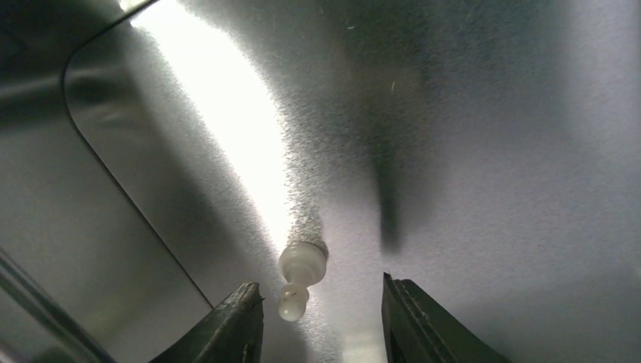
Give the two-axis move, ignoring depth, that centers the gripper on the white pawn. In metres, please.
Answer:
0.008m to the left and 0.005m up to line up with the white pawn.
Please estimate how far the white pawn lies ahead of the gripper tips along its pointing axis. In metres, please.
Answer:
Close to 0.011m.
